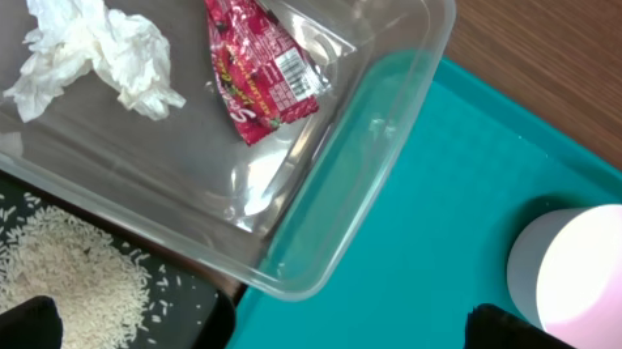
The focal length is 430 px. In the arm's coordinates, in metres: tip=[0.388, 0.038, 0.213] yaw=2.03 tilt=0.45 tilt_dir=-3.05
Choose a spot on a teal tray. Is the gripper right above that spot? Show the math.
Teal tray: pixel (358, 345)
Going straight down, the gripper lands at: (212, 205)
Error right in the image ≈ 0.115 m
Error up in the image ≈ -0.114 m
Image right, in the arm's axes = (cos(yaw), sin(yaw)) = (cos(2.03), sin(2.03)) = (-0.443, 0.896)
Image up, in the arm's axes = (-sin(yaw), cos(yaw)) = (-0.896, -0.443)
Move = error right * image right + error up * image up = 0.115 * (-0.443, 0.896) + (-0.114) * (-0.896, -0.443) = (0.051, 0.154) m
Target = tip + move = (0.388, 0.038) + (0.051, 0.154) = (0.439, 0.192) m
Length of the move = sqrt(0.051^2 + 0.154^2) = 0.162 m
Lined up (within 0.02 m)? 0.162 >= 0.02, so no
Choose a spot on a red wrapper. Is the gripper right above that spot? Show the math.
Red wrapper: pixel (271, 83)
Going straight down, the gripper lands at: (212, 205)
Error right in the image ≈ 0.038 m
Error up in the image ≈ 0.085 m
Image right, in the arm's axes = (cos(yaw), sin(yaw)) = (cos(2.03), sin(2.03)) = (-0.443, 0.896)
Image up, in the arm's axes = (-sin(yaw), cos(yaw)) = (-0.896, -0.443)
Move = error right * image right + error up * image up = 0.038 * (-0.443, 0.896) + 0.085 * (-0.896, -0.443) = (-0.093, -0.004) m
Target = tip + move = (0.388, 0.038) + (-0.093, -0.004) = (0.295, 0.034) m
Length of the move = sqrt((-0.093)^2 + (-0.004)^2) = 0.093 m
Lined up (within 0.02 m)? 0.093 >= 0.02, so no
